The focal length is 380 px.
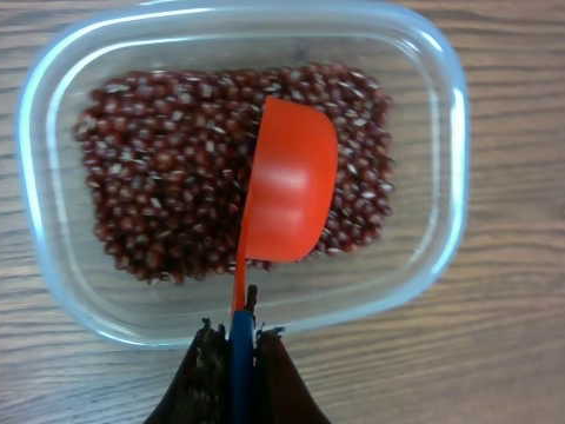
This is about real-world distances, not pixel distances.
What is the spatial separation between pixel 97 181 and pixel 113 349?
0.101 m

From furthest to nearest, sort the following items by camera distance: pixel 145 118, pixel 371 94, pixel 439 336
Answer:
1. pixel 439 336
2. pixel 371 94
3. pixel 145 118

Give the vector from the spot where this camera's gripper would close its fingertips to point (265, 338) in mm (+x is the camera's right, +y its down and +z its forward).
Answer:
(4, -6, -9)

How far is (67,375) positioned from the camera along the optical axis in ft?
0.641

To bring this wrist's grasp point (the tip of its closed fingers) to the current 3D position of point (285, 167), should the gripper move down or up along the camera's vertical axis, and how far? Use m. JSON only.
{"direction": "up", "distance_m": 0.049}

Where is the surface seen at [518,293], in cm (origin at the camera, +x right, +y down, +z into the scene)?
(16.0, 5.6, 27.2)

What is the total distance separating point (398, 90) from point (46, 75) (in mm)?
183

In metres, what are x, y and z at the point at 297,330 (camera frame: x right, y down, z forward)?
(0.008, 0.071, 0.229)

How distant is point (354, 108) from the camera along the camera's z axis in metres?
0.180

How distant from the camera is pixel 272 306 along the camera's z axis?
0.223 metres

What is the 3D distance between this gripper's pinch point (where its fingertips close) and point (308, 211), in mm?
56

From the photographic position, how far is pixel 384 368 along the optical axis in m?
0.251

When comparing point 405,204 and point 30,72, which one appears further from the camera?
point 405,204

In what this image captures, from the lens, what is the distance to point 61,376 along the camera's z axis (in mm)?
195

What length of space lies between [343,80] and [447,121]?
9.2 centimetres

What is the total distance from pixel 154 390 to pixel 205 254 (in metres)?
0.098

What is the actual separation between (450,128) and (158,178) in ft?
0.567

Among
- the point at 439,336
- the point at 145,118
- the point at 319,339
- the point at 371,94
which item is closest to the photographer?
the point at 145,118

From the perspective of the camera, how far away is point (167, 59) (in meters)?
0.185

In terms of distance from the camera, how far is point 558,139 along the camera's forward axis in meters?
0.260

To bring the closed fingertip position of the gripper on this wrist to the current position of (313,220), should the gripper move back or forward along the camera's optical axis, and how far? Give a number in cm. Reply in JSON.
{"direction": "forward", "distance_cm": 4.3}

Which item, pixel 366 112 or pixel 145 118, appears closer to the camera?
pixel 145 118

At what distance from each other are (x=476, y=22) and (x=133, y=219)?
0.221 m

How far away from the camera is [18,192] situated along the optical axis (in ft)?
0.574

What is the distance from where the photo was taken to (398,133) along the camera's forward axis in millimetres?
227

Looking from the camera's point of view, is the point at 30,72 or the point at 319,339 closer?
the point at 30,72

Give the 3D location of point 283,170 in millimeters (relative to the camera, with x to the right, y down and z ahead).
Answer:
(0, -14, 130)
